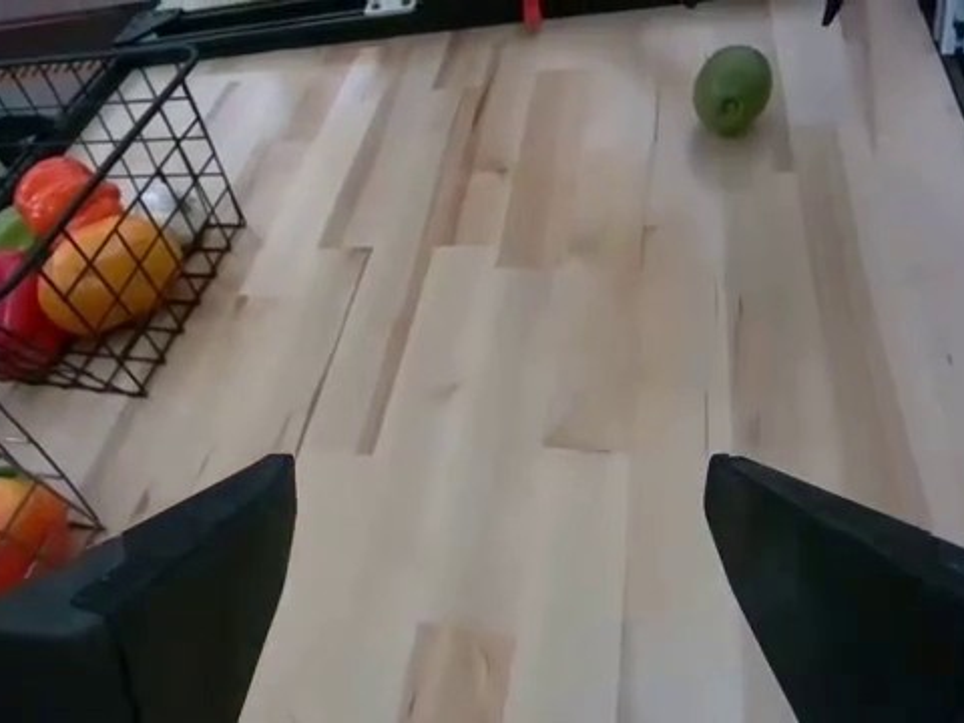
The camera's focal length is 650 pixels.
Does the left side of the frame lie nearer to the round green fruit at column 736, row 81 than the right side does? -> no
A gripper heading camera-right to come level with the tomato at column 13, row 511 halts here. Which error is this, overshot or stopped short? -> overshot
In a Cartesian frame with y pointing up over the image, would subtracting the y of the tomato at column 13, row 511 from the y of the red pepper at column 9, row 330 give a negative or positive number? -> positive
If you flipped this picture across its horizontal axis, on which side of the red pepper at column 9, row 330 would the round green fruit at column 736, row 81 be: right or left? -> right
